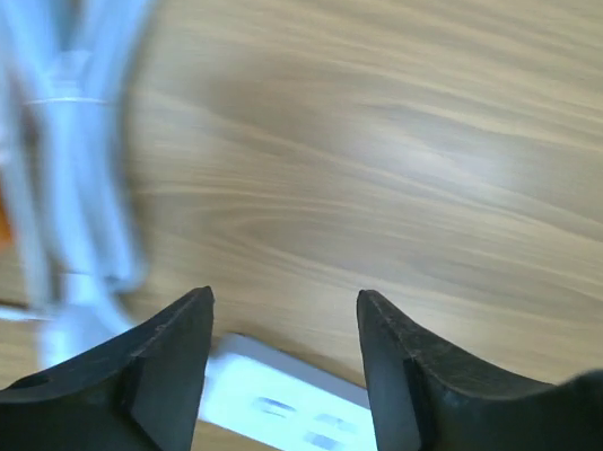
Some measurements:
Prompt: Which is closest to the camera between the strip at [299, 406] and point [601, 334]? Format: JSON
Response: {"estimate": "strip at [299, 406]"}

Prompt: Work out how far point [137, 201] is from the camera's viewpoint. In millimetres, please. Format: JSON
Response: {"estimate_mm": 224}

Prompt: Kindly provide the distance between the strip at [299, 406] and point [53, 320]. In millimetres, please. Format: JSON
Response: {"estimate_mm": 138}

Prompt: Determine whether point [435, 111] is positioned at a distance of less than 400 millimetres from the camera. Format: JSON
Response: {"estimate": true}

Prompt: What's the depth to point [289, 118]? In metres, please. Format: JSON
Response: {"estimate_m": 0.227}

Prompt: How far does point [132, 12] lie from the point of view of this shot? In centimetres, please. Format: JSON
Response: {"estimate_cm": 20.5}

